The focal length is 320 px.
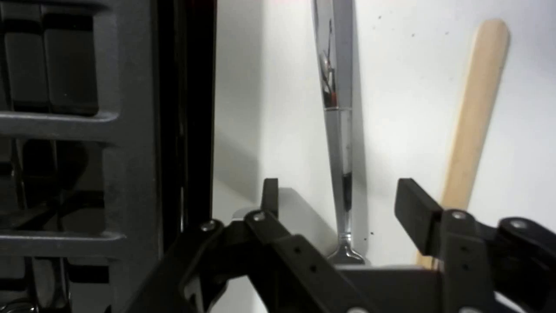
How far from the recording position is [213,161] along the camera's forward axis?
0.555ft

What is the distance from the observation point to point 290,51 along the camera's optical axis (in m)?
0.157

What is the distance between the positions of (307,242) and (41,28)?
0.521ft

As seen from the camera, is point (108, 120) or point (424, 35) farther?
point (424, 35)

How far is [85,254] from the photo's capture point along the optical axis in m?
0.135

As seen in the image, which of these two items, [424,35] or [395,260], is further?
[395,260]

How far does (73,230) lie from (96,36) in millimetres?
108

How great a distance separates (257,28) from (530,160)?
162 millimetres

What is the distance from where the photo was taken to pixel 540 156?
174 millimetres

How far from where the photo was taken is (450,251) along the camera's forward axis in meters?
0.094

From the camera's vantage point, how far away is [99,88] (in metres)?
0.123

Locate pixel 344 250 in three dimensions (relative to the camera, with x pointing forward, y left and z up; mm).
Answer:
(180, -37, -52)

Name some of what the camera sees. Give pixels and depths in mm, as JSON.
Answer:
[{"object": "metal fork", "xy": [339, 143], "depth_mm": 167}, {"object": "white worktop", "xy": [291, 108], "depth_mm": 164}, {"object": "wooden utensil", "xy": [475, 115], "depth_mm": 166}]

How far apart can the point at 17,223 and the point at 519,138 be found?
25.1 cm

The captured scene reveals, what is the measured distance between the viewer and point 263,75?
0.160 meters

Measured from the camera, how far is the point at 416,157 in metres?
0.171

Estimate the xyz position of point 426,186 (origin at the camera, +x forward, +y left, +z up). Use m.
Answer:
(0.175, -0.081, -0.016)

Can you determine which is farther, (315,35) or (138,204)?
(315,35)
